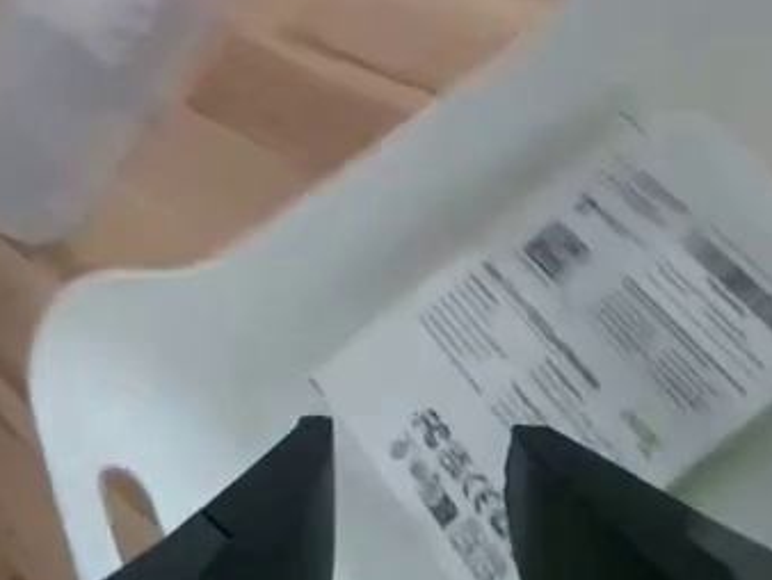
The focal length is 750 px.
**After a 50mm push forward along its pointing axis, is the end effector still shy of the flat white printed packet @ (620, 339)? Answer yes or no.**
Yes

